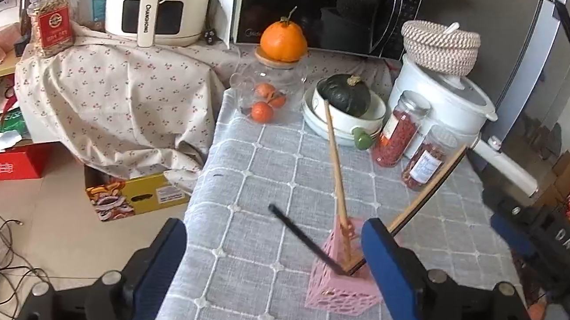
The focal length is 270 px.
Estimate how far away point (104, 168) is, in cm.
54.9
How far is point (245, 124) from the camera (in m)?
0.503
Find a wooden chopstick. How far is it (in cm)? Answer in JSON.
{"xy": [342, 211], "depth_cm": 25.5}
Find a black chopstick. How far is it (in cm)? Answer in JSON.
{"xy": [274, 209], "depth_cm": 37.3}
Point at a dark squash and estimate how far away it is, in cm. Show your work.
Location: (346, 93)
Endpoints: (322, 80), (370, 103)
Size in pixels = sqrt((370 - 322)^2 + (103 - 80)^2) = 53 px
Actual size: about 10.3 cm
Depth = focal length * actual size / size in pixels = 270 * 10.3 / 53 = 52.5 cm
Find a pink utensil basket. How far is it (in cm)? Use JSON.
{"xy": [334, 293], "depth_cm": 23.8}
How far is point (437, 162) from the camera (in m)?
0.406
